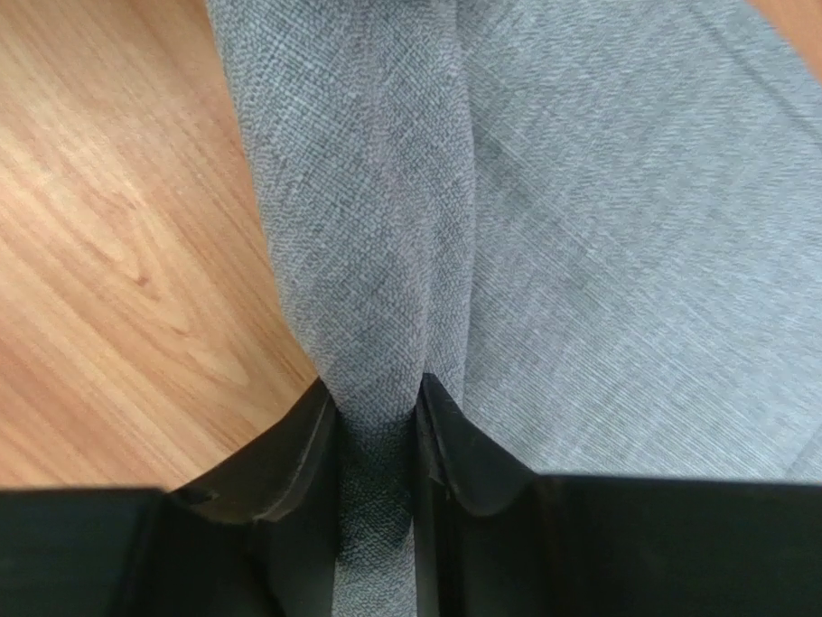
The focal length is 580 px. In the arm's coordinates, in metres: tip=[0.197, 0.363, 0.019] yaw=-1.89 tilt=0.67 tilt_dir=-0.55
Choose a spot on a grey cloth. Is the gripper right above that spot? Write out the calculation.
Grey cloth: at (593, 222)
Spot straight below the gripper: (372, 388)
Offset right in the image ~ 0.058 m
Offset up in the image ~ 0.040 m
Image right, in the arm's axes = (cos(yaw), sin(yaw)) = (cos(-1.89), sin(-1.89)) = (-0.314, -0.949)
Image up, in the arm's axes = (-sin(yaw), cos(yaw)) = (0.949, -0.314)
Move = offset right * image right + offset up * image up = 0.058 * (-0.314, -0.949) + 0.040 * (0.949, -0.314) = (0.020, -0.068) m
New position = tip + move = (0.197, 0.363) + (0.020, -0.068) = (0.217, 0.295) m
Distance to move = sqrt(0.020**2 + (-0.068)**2) = 0.071 m
Lined up (within 0.02 m)? 0.071 >= 0.02, so no
